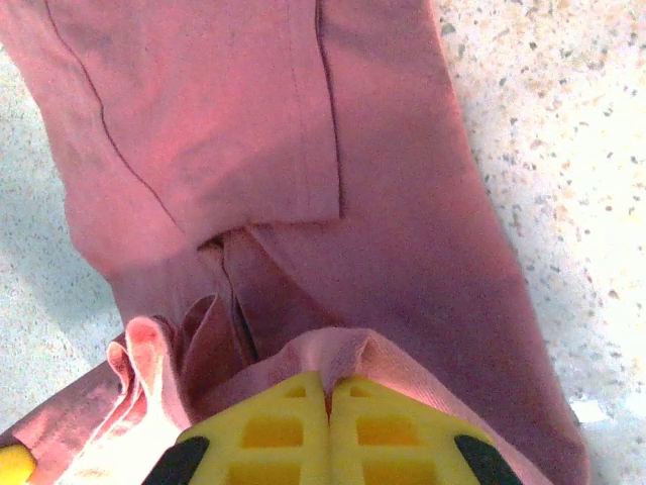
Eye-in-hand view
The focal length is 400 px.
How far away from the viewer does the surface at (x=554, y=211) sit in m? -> 0.15 meters
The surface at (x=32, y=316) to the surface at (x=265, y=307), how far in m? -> 0.25 meters
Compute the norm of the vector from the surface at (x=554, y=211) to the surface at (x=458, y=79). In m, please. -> 0.06 meters
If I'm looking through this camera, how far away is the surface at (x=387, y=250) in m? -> 0.18 meters
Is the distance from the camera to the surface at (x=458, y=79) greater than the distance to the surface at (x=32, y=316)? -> no
